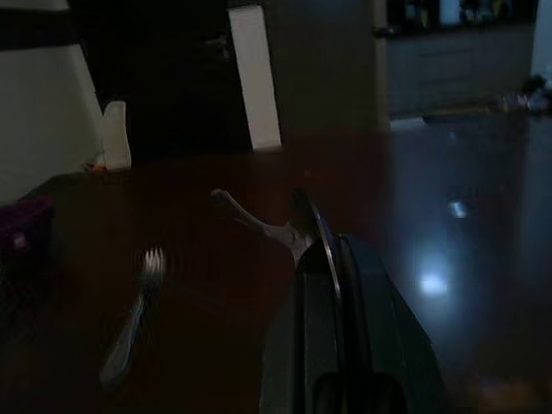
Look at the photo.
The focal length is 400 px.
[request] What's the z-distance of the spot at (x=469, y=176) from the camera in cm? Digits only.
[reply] 58.1
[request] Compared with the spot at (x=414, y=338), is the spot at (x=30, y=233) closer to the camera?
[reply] no
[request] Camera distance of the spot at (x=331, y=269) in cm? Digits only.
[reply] 8.6
